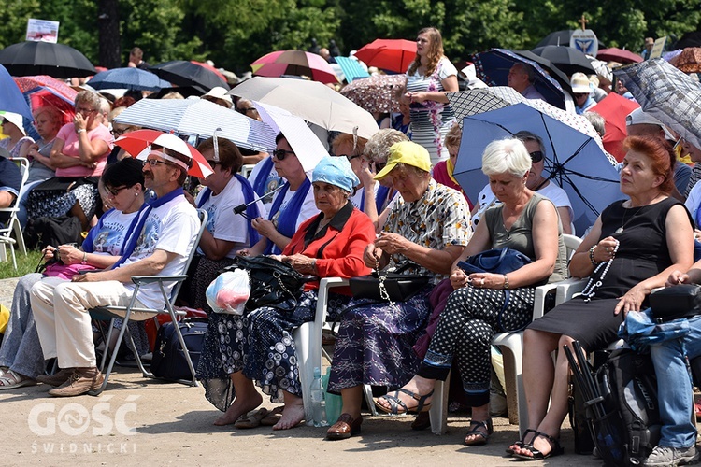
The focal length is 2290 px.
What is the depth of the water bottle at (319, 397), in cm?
1229.7
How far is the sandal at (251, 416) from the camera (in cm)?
1260.2
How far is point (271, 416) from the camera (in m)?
12.656
